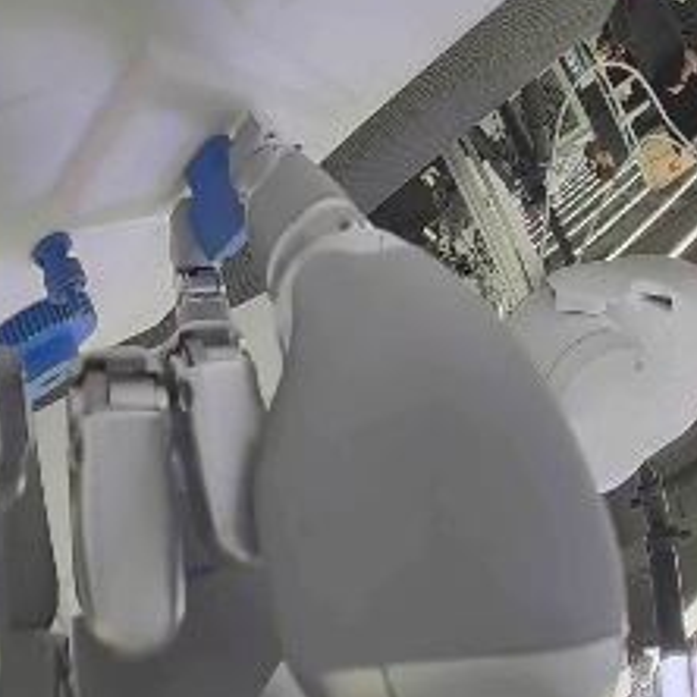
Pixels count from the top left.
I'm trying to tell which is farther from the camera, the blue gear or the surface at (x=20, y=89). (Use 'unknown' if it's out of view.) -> Measured from the camera, the farther of the blue gear and the surface at (x=20, y=89) is the blue gear.
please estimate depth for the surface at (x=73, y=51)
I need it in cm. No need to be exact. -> Measured from the camera, the surface at (x=73, y=51) is 6 centimetres away.
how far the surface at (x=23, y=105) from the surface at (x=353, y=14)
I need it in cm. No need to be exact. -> A straight line from the surface at (x=23, y=105) to the surface at (x=353, y=14) would be 9 centimetres long.
